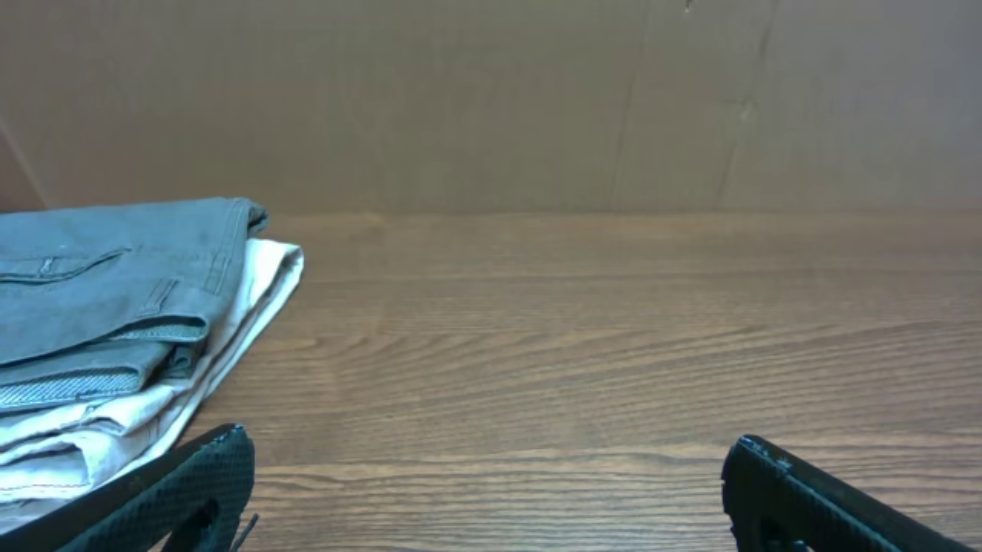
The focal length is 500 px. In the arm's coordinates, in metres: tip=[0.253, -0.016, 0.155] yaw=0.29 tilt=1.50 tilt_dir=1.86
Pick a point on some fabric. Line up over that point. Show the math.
Fabric: pixel (120, 273)
Where the gripper would land: below the image
Offset right in the image ≈ -0.237 m
Offset up in the image ≈ 0.213 m
Image right, in the arm's axes = (cos(yaw), sin(yaw)) = (cos(0.29), sin(0.29)) = (0.958, 0.286)
Image up, in the arm's axes = (-sin(yaw), cos(yaw)) = (-0.286, 0.958)
Move = offset right * image right + offset up * image up = -0.237 * (0.958, 0.286) + 0.213 * (-0.286, 0.958) = (-0.288, 0.136) m
Goal = tip + move = (0.253, -0.016) + (-0.288, 0.136) = (-0.035, 0.120) m
Length of the move = sqrt((-0.288)^2 + 0.136^2) = 0.318 m
Lined up before moving (within 0.02 m)? 0.318 >= 0.02, so no
